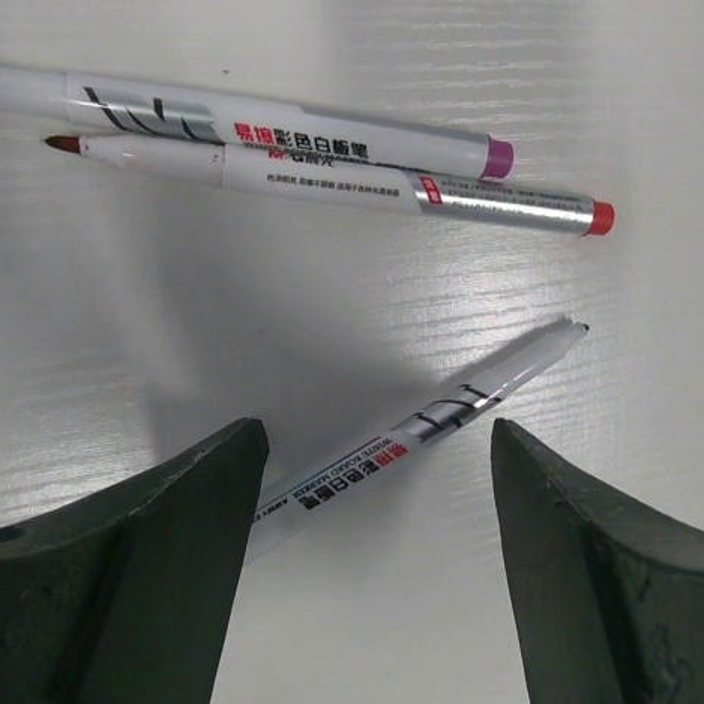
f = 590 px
Is the magenta cap seen at column 497, row 168 positioned to the left or right of the gripper in this frame?
Right.
Is the red cap seen at column 604, row 216 positioned to the left or right of the gripper in this frame?
Right.
Teleop check — nudging the hand 1.5 in forward, would it still be short of the magenta cap seen at column 497, row 168? Yes or no?
Yes.
Distance the end effector must still advance to draw even with the red cap seen at column 604, row 216?
1.9 in.
